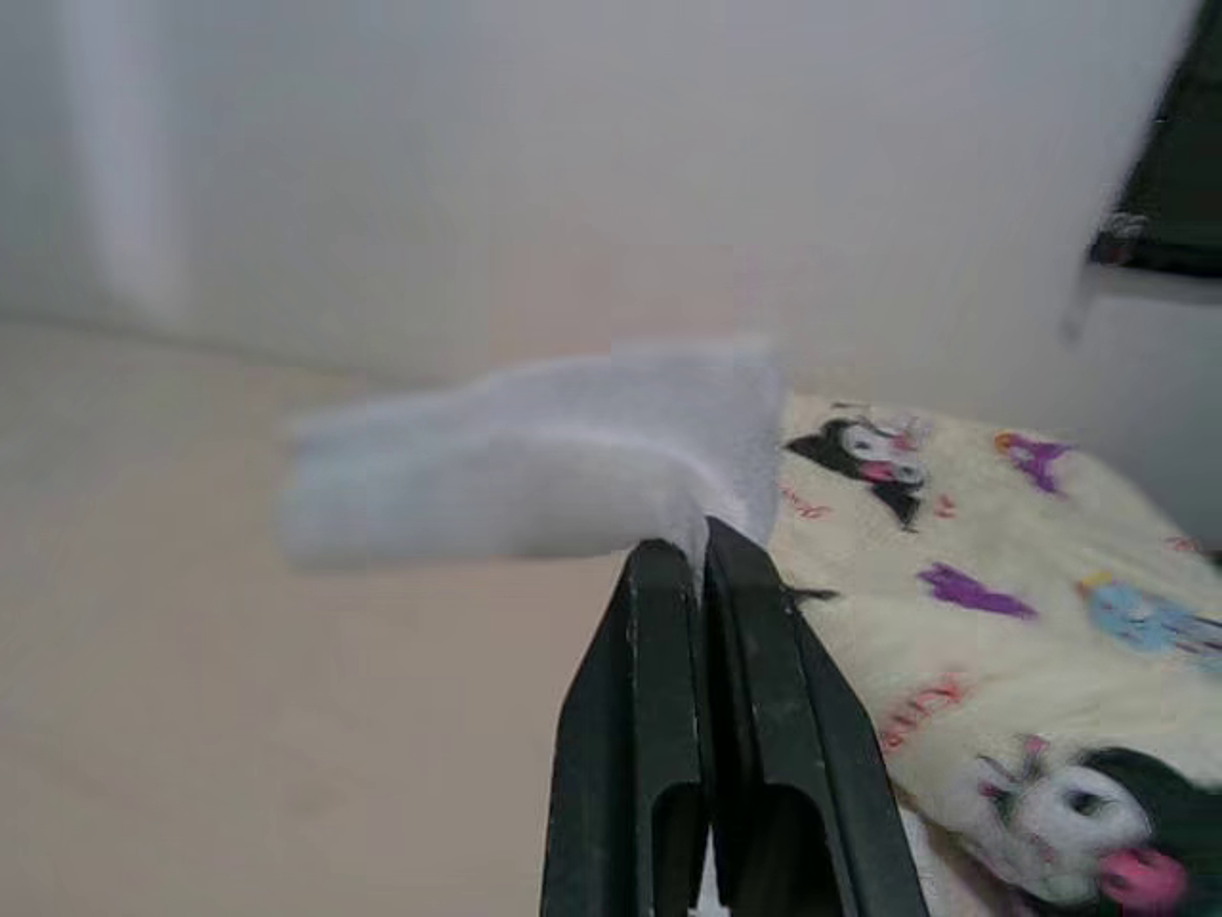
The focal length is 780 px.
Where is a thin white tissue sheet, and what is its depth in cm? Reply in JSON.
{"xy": [579, 457], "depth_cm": 12.6}
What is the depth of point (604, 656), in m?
0.08
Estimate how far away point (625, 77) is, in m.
0.98
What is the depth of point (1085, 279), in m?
1.08
